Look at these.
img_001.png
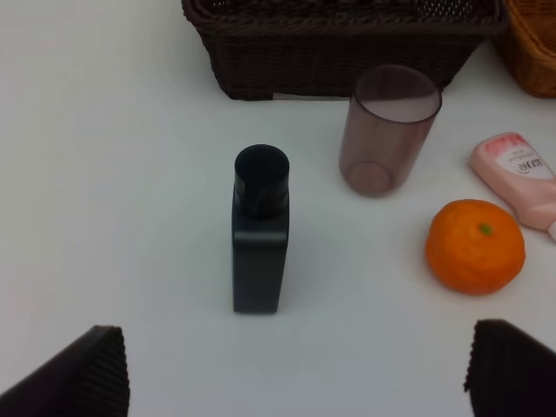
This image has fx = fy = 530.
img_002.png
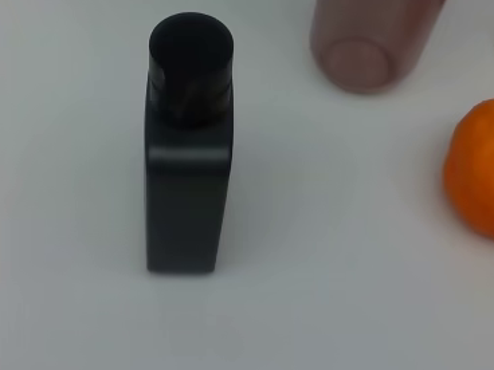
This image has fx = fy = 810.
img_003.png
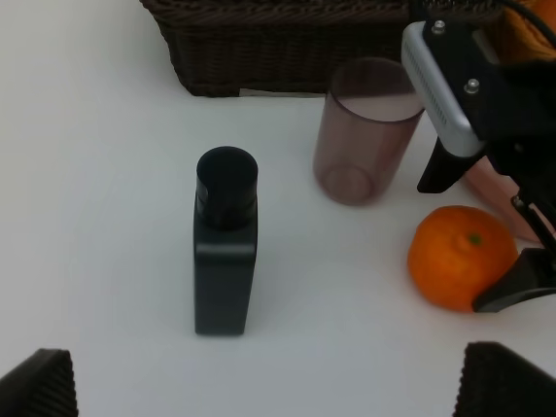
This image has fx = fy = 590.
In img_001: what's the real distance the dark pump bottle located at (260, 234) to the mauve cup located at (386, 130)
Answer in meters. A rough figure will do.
0.15 m.

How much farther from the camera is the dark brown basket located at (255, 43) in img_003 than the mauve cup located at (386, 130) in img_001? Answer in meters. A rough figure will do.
0.09 m.

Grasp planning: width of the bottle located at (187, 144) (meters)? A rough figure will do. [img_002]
0.03 m.

